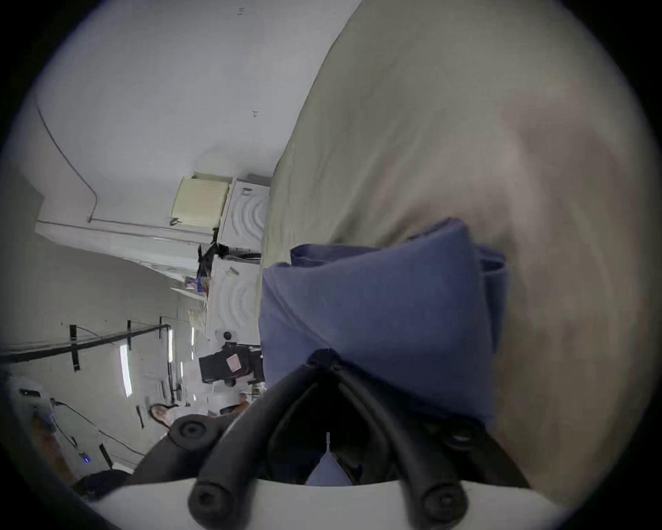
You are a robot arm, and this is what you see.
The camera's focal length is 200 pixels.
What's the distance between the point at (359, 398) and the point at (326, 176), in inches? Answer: 9.2 inches
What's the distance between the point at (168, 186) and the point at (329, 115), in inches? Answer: 85.6 inches
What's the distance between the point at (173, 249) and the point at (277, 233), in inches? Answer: 79.8 inches
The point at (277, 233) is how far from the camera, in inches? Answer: 22.2 inches
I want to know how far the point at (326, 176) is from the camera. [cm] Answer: 23.0 centimetres
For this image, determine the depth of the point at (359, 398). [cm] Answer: 6.6 centimetres
